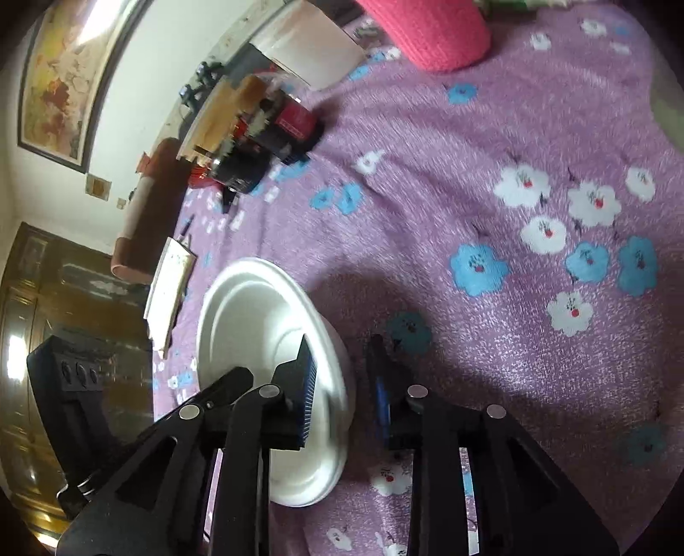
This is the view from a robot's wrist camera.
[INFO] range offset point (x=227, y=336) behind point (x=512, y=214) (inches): 2.5
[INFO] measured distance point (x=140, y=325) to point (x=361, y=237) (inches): 134.8
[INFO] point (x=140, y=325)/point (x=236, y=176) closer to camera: point (x=236, y=176)
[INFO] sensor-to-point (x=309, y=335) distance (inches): 4.0
